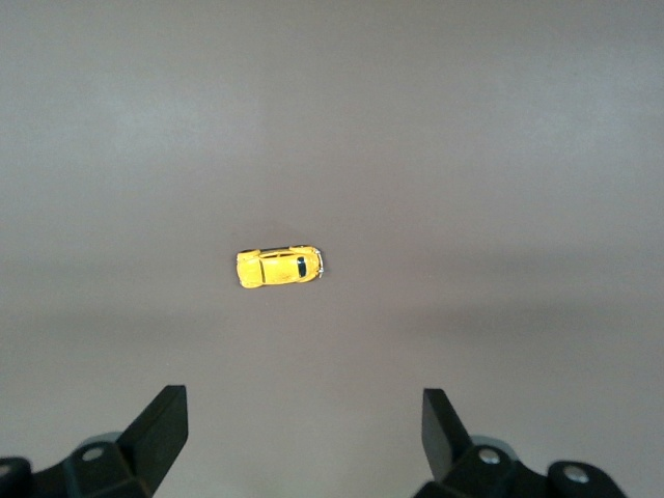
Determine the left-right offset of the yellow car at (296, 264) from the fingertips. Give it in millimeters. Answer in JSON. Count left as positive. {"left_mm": 33}
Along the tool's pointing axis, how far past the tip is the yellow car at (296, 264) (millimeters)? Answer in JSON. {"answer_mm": 335}
